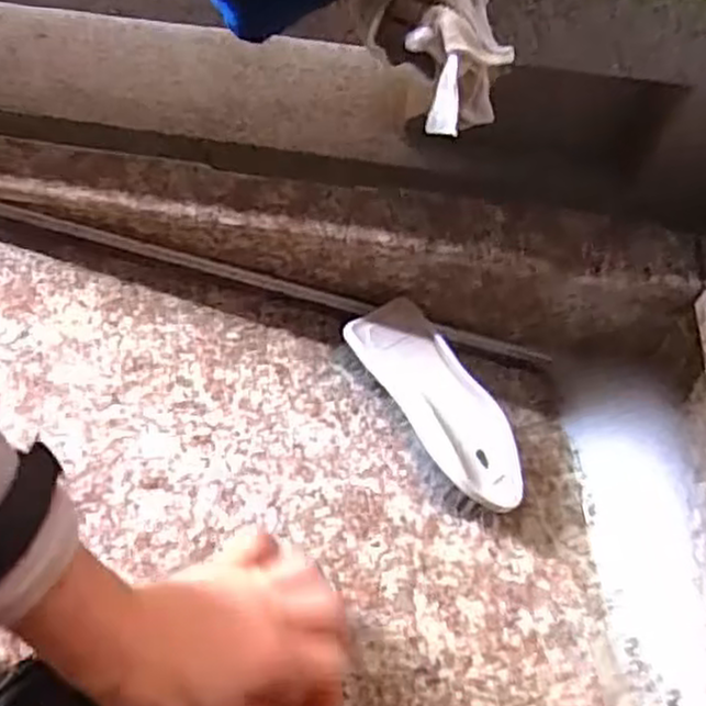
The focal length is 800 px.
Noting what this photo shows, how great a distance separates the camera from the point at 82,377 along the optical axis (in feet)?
1.588

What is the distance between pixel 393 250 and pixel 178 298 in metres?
0.150

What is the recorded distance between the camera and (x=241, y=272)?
54.0 cm

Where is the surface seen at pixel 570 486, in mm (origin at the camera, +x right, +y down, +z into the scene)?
(134, 79, 551)

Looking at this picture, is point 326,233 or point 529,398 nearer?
point 326,233

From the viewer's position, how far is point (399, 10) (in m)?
0.312

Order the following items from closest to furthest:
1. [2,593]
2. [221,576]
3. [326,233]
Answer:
[2,593] → [221,576] → [326,233]

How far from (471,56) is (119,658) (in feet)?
0.933

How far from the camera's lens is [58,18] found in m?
0.549

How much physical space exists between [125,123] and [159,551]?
10.86 inches

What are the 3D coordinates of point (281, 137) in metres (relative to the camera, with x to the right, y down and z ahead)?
(-0.048, -0.144, 0.515)

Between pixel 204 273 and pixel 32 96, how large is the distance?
0.186 meters

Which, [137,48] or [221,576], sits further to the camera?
[137,48]

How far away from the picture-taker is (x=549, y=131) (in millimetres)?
491

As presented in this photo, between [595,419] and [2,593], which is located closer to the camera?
[2,593]

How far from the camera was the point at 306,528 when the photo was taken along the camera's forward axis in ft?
1.597

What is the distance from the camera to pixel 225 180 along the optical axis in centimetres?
47.7

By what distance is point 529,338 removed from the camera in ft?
1.869

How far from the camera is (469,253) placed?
472 millimetres

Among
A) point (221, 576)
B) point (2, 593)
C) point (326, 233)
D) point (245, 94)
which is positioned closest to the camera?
point (2, 593)

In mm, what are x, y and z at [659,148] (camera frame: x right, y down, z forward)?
(173, -119, 464)

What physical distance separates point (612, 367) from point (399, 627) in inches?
8.46

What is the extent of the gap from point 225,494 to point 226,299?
12.8 cm
